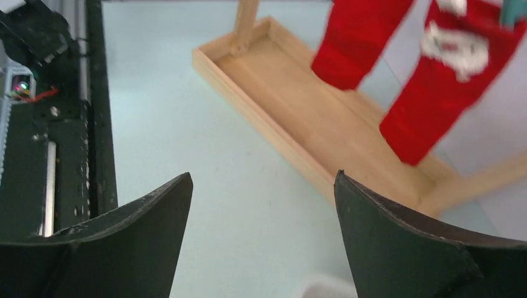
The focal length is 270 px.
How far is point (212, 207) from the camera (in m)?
0.462
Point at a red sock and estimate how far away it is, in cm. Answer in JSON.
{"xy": [365, 20], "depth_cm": 27.8}
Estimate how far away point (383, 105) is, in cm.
66.9
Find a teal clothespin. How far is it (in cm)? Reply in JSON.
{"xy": [513, 13], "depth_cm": 18.1}
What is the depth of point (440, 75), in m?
0.249
